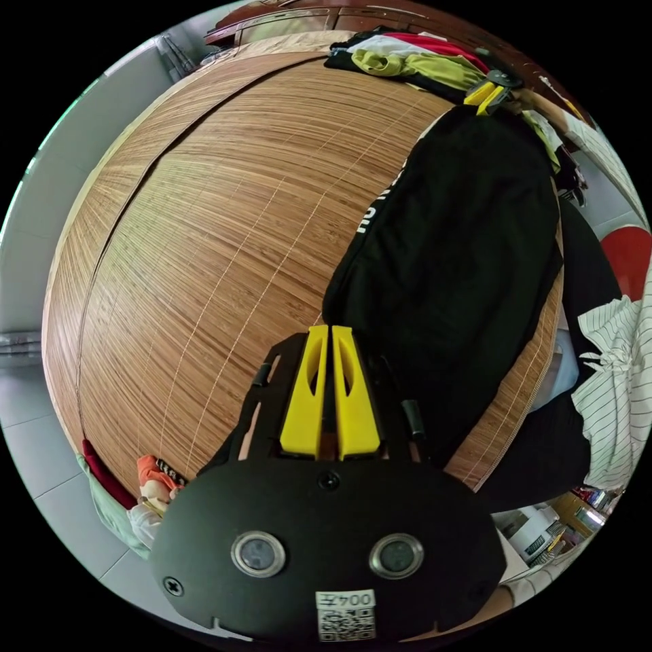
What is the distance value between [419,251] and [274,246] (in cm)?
15.0

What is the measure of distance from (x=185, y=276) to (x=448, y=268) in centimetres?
30.3

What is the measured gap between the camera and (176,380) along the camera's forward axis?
0.193 metres

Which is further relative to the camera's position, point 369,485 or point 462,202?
point 462,202

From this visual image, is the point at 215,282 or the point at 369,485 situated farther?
the point at 215,282

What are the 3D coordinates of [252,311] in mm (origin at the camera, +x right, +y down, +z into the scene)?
(-78, -22, 190)

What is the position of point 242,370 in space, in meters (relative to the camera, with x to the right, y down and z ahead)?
(-0.092, 0.041, 0.191)

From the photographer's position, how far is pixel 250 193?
190mm

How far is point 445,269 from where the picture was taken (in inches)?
6.72

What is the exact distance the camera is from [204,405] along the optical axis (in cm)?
19.3

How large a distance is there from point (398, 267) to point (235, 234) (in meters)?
0.183

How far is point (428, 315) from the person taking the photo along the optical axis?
17.2cm

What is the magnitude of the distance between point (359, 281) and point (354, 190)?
0.118 metres

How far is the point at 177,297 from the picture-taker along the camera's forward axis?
0.193 m

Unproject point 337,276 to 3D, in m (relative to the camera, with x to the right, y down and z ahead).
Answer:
(0.009, -0.054, 0.181)

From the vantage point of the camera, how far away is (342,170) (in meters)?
0.187

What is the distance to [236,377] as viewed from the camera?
0.627 feet

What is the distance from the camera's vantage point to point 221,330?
191 millimetres

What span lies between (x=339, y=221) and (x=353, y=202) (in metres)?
0.031

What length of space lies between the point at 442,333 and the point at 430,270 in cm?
6.4
